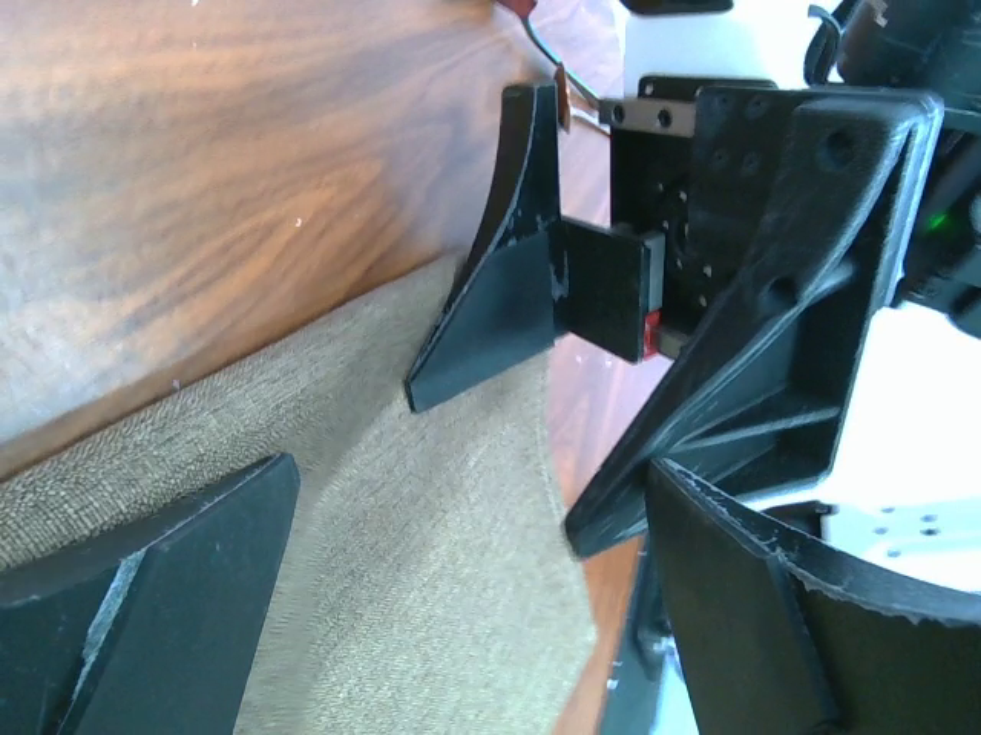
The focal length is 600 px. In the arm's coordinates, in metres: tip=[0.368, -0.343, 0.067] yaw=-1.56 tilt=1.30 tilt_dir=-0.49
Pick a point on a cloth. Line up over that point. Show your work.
Cloth: at (431, 605)
Going straight down, the gripper lands at: (310, 470)
Offset right in the image ≈ 0.065 m
Offset up in the image ≈ -0.050 m
Image right, in the arm's axes = (cos(yaw), sin(yaw)) = (cos(-1.56), sin(-1.56)) = (0.011, -1.000)
Image up, in the arm's axes = (-sin(yaw), cos(yaw)) = (1.000, 0.011)
Move = offset right × image right + offset up × image up = 0.065 × (0.011, -1.000) + (-0.050) × (1.000, 0.011) = (-0.049, -0.066) m
Goal = tip + move = (0.368, -0.343) + (-0.049, -0.066) = (0.319, -0.409) m
Distance to move = √((-0.049)² + (-0.066)²) = 0.082 m
Already lined up (within 0.02 m)? 0.082 ≥ 0.02, so no
